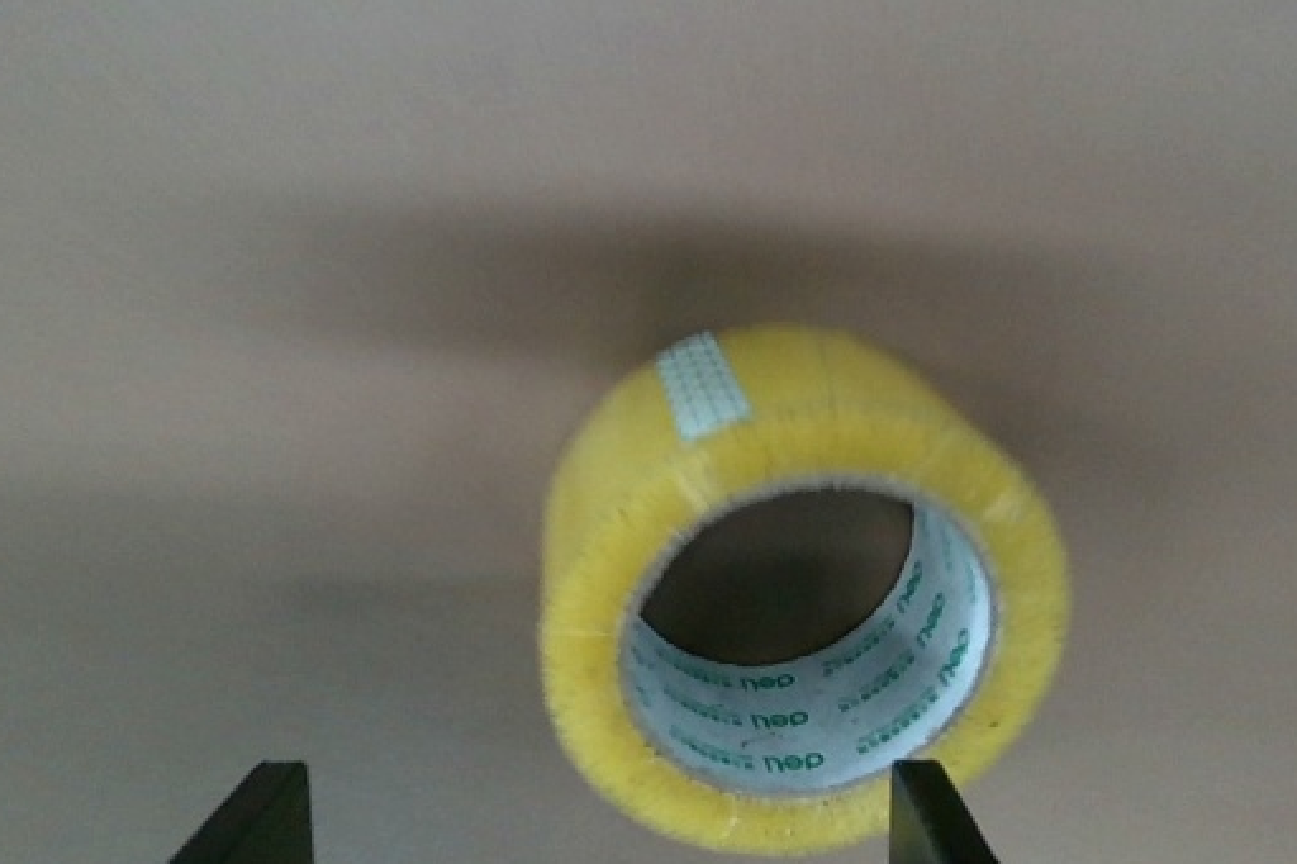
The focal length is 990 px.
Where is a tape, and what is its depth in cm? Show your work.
Location: (733, 753)
Edges: (585, 423), (969, 777)
Size in pixels = √((969 - 585)² + (777 - 423)²) = 522 px
Actual size ≈ 11.1 cm
Distance = focal length · actual size / size in pixels = 990 · 11.1 / 522 = 21.1 cm
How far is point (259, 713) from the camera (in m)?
0.24
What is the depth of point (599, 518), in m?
0.18
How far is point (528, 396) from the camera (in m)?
0.22
